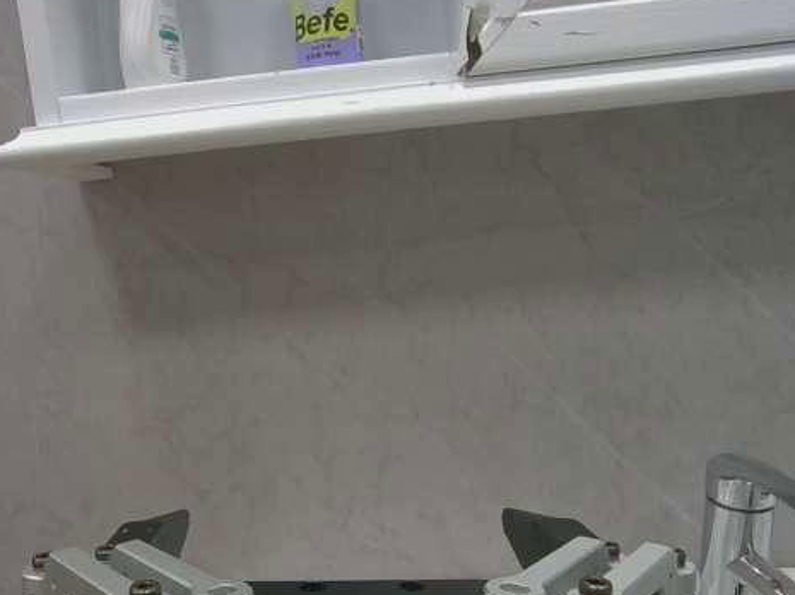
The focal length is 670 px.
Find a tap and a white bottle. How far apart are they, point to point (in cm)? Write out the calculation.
Tap: at (744, 488), depth ≈ 43.4 cm
White bottle: at (151, 43), depth ≈ 43.0 cm
Difference across the image ≈ 48.1 cm
Depth difference = 43.4 - 43.0 = 0.4 cm
Total distance = √(difference across the image² + depth difference²) = √(48.1² + 0.4²) = 48.1 cm
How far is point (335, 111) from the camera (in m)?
0.389
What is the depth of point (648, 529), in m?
0.549
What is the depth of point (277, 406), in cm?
54.9
